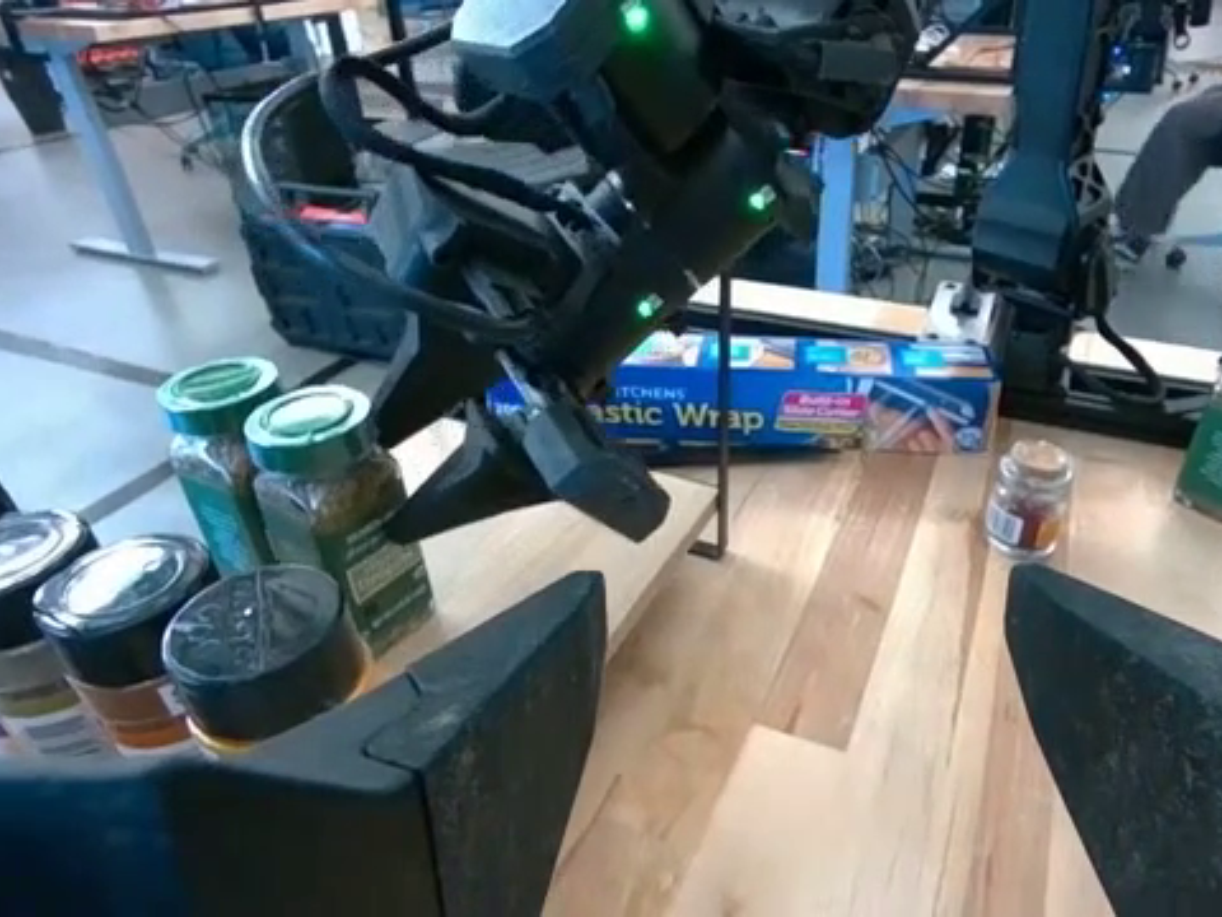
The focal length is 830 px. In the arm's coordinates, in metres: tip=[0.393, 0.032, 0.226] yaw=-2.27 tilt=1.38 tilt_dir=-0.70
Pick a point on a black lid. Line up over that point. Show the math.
Black lid: pixel (108, 602)
Spot straight below the gripper: below the image
Error right in the image ≈ -0.185 m
Error up in the image ≈ 0.090 m
Image right, in the arm's axes = (cos(yaw), sin(yaw)) = (cos(-2.27), sin(-2.27)) = (-0.644, -0.765)
Image up, in the arm's axes = (-sin(yaw), cos(yaw)) = (0.765, -0.644)
Move = error right × image right + error up × image up = -0.185 × (-0.644, -0.765) + 0.090 × (0.765, -0.644) = (0.188, 0.084) m
New position = tip + move = (0.393, 0.032) + (0.188, 0.084) = (0.581, 0.116) m
Distance to move = √(0.188² + 0.084²) = 0.206 m
Lined up before moving (within 0.02 m)? 0.206 ≥ 0.02, so no
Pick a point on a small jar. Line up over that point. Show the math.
Small jar: pixel (1029, 497)
Spot straight below the gripper: below the image
Error right in the image ≈ 0.153 m
Error up in the image ≈ 0.301 m
Image right, in the arm's axes = (cos(yaw), sin(yaw)) = (cos(-2.27), sin(-2.27)) = (-0.644, -0.765)
Image up, in the arm's axes = (-sin(yaw), cos(yaw)) = (0.765, -0.644)
Move = error right × image right + error up × image up = 0.153 × (-0.644, -0.765) + 0.301 × (0.765, -0.644) = (0.132, -0.311) m
New position = tip + move = (0.393, 0.032) + (0.132, -0.311) = (0.525, -0.279) m
Distance to move = √(0.132² + (-0.311)²) = 0.338 m
Lined up before moving (within 0.02 m)? 0.338 ≥ 0.02, so no
